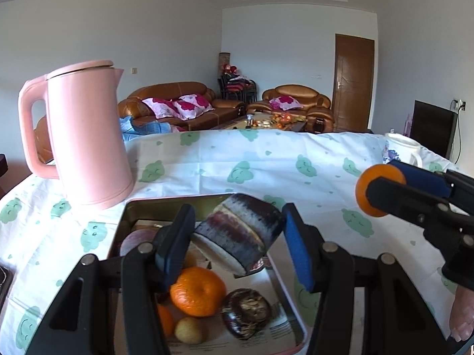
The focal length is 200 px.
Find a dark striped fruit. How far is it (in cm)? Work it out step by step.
Location: (240, 232)
Endpoints: (212, 210), (267, 251)
Apparent size = √((267 − 212)² + (251 − 210)²) = 69 px
Actual size ≈ 3.4 cm
Depth = focal length × actual size / apparent size = 200 × 3.4 / 69 = 9.9 cm
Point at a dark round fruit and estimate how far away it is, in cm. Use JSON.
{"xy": [245, 312], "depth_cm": 12.1}
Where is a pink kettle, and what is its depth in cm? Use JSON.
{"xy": [87, 135], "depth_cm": 23.7}
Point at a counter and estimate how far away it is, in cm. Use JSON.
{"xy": [210, 162], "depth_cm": 41.2}
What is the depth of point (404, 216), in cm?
7.9
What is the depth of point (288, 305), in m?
0.12
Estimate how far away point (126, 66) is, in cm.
230.5
